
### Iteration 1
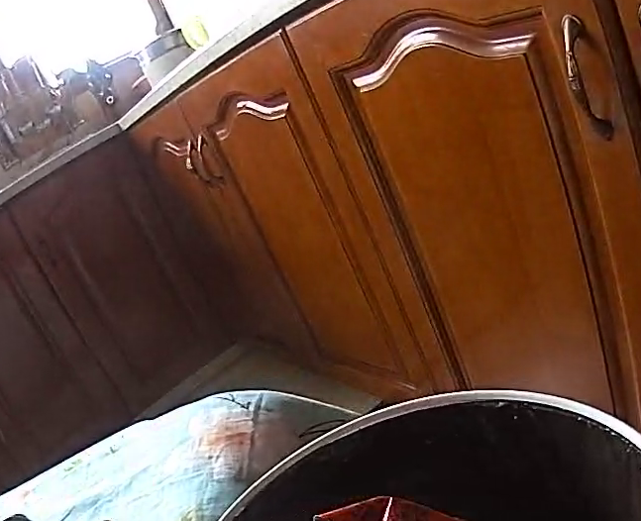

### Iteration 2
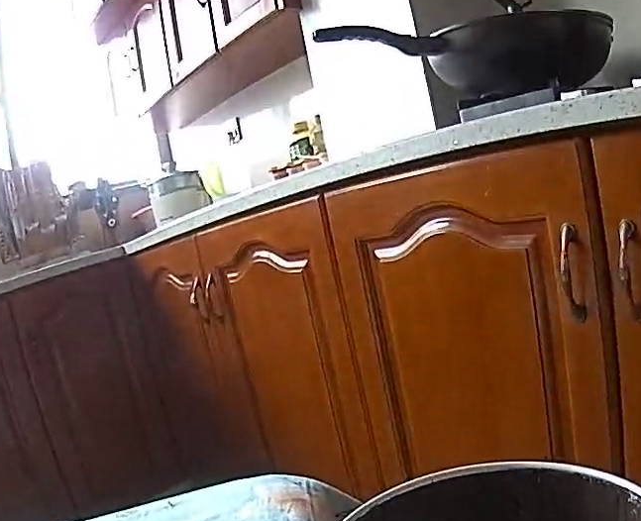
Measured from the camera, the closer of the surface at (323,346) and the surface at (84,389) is the surface at (323,346).
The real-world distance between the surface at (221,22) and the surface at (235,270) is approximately 0.79 m.
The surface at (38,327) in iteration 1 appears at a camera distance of 1.48 m.
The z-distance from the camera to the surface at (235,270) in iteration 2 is 1.24 m.
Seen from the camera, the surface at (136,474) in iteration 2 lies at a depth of 1.64 m.
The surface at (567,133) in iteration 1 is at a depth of 0.52 m.
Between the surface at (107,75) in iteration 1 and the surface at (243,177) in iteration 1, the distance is 1.03 m.
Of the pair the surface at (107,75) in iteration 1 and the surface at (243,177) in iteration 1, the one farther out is the surface at (107,75) in iteration 1.
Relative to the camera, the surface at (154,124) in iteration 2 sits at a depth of 2.35 m.
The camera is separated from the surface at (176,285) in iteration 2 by 1.47 m.
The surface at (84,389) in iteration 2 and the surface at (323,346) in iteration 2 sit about 0.86 m from each other.
